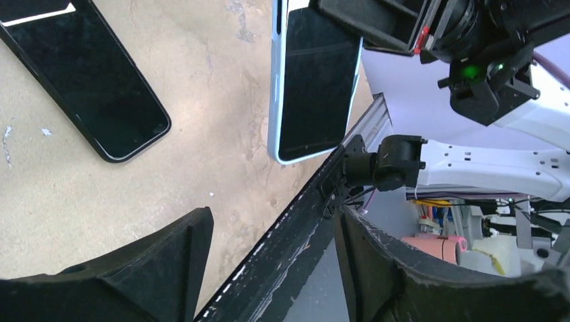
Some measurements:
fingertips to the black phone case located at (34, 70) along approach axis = 11.7 centimeters
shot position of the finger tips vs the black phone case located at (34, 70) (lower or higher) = lower
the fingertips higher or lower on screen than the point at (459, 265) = higher
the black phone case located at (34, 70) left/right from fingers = 18.5 centimeters to the left
